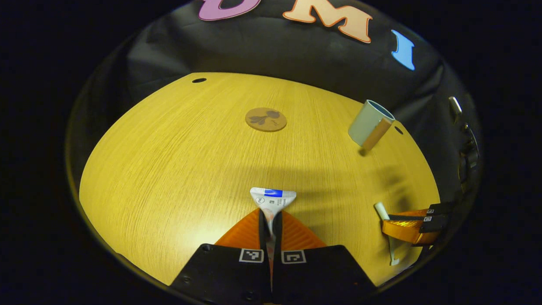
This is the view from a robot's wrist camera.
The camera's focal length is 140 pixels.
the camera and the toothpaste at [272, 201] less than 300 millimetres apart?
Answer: Yep.
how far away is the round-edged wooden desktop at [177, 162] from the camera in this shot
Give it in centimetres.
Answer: 17.3 centimetres.
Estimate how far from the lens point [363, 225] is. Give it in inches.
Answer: 5.7 inches.
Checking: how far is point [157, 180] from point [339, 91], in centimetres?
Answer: 66.0 centimetres.
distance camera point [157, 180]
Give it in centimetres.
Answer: 14.5 centimetres.
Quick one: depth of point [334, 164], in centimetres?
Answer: 22.0 centimetres.
